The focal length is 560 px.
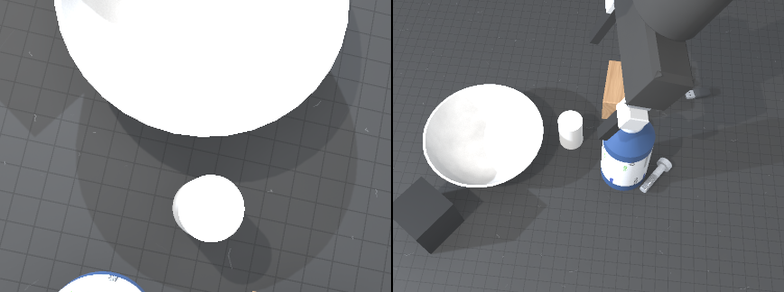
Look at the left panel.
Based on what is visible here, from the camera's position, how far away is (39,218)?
31.0 centimetres

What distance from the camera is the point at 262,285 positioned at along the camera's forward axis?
1.042 feet

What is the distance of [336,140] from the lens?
1.085 feet

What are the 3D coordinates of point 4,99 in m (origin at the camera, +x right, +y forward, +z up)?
(-0.108, 0.315, 0.027)

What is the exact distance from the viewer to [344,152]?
33.0 centimetres

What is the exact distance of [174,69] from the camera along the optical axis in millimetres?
321

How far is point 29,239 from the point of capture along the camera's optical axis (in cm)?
30.8

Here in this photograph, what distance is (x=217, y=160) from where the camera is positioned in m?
0.32

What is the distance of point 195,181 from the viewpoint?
10.69 inches

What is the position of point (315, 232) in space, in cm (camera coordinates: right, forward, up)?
(6.9, 32.4, -4.9)

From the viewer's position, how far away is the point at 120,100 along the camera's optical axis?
281 millimetres
